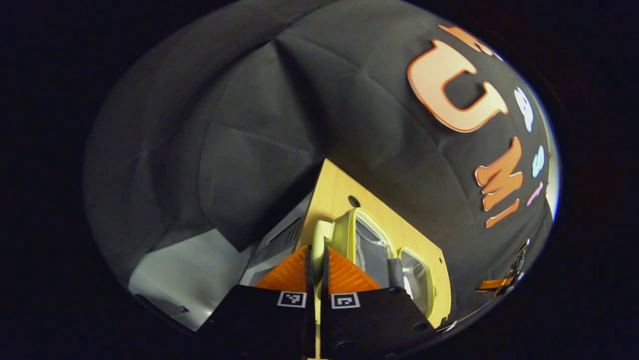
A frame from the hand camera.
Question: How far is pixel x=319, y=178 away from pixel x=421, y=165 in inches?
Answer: 13.9 inches

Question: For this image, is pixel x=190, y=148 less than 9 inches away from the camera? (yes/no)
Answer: No

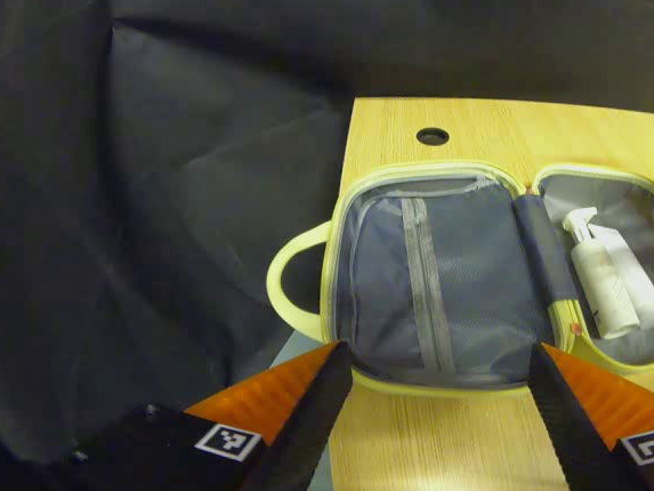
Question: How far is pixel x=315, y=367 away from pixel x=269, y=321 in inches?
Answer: 34.9 inches

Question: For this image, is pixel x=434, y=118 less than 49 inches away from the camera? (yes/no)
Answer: Yes

